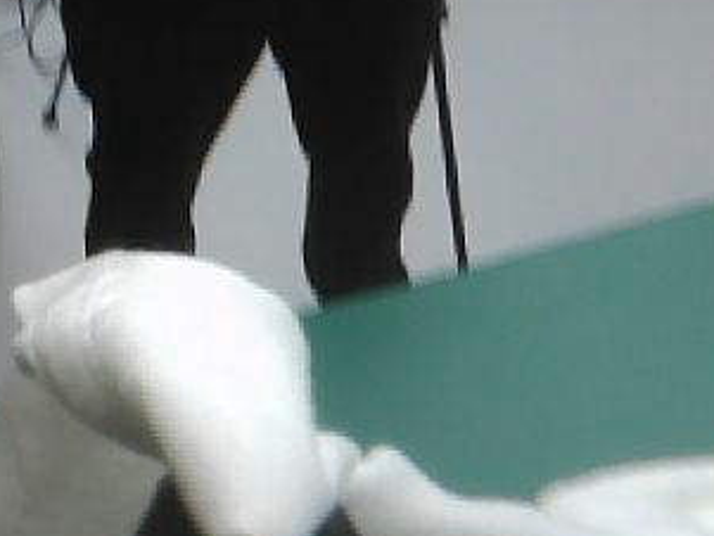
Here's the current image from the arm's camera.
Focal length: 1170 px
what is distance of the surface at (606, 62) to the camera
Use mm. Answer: The depth is 2402 mm.
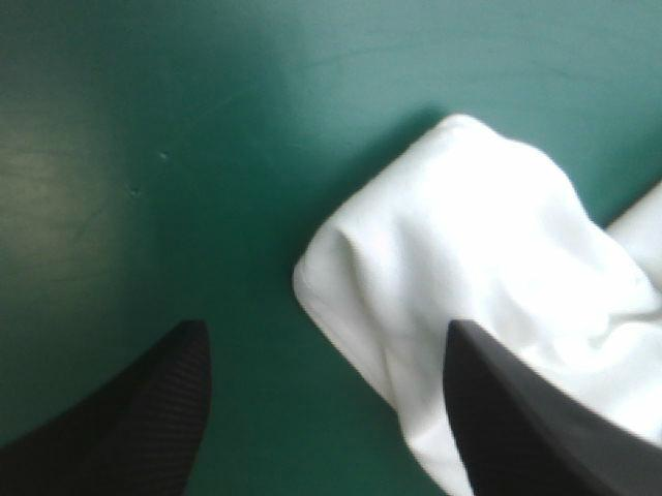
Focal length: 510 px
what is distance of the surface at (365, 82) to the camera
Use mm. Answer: The depth is 144 mm.
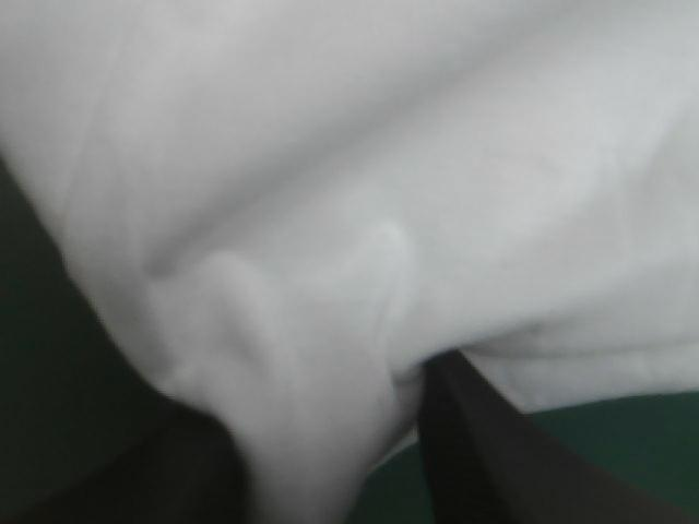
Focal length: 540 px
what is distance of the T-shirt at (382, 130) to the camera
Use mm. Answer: The depth is 106 mm.
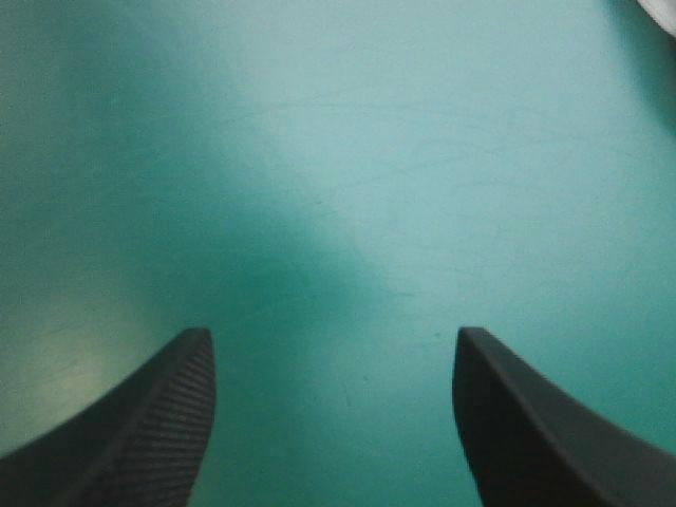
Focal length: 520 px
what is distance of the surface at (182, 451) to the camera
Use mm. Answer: The depth is 98 mm.
